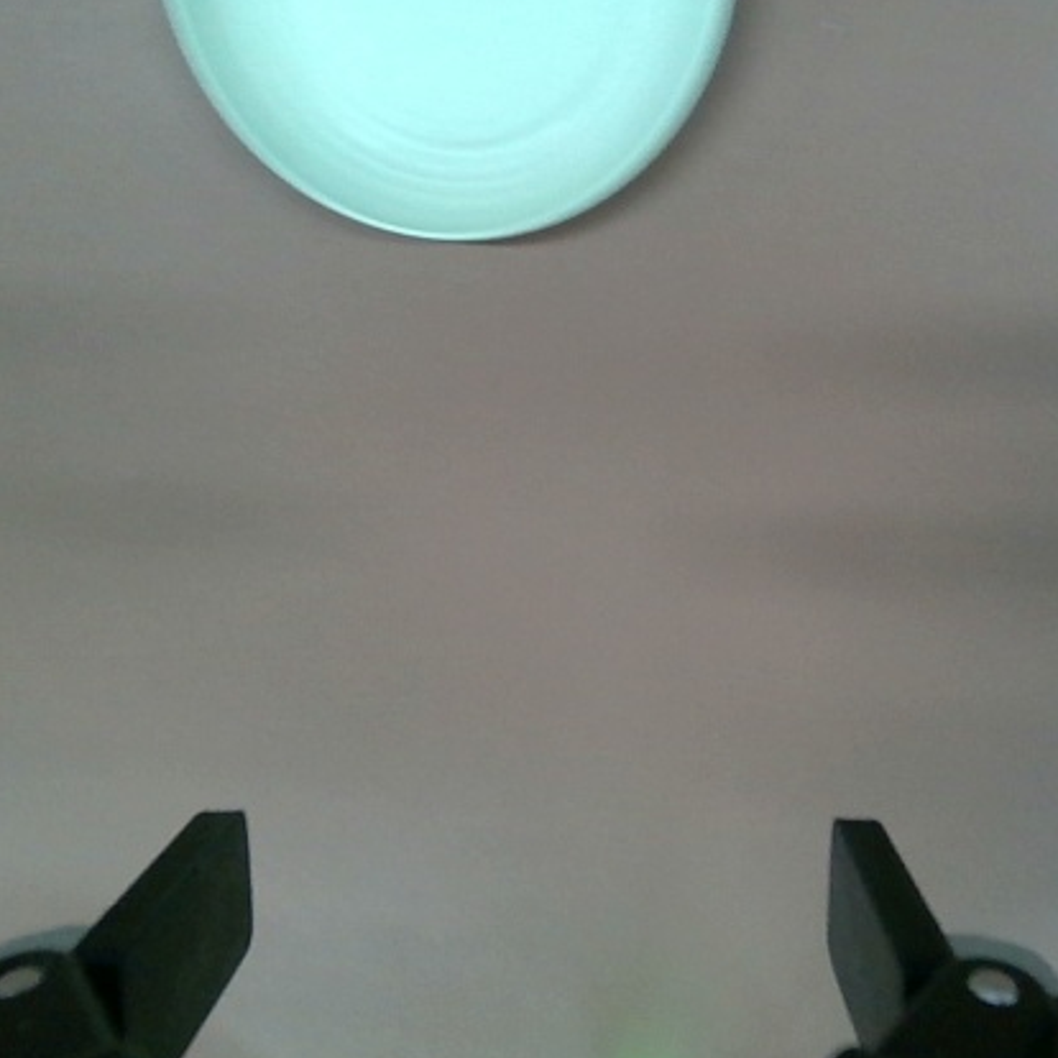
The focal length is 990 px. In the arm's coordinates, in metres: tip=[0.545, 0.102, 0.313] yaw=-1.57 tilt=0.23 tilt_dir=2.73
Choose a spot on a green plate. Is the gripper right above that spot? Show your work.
Green plate: at (448, 44)
Going straight down, the gripper lands at: (646, 393)
Offset right in the image ≈ -0.083 m
Offset up in the image ≈ 0.151 m
Image right, in the arm's axes = (cos(yaw), sin(yaw)) = (cos(-1.57), sin(-1.57)) = (0.001, -1.000)
Image up, in the arm's axes = (-sin(yaw), cos(yaw)) = (1.000, 0.001)
Move = offset right * image right + offset up * image up = -0.083 * (0.001, -1.000) + 0.151 * (1.000, 0.001) = (0.151, 0.083) m
Target = tip + move = (0.545, 0.102) + (0.151, 0.083) = (0.696, 0.185) m
Distance to move = sqrt(0.151^2 + 0.083^2) = 0.172 m
Lined up (within 0.02 m)? 0.172 >= 0.02, so no
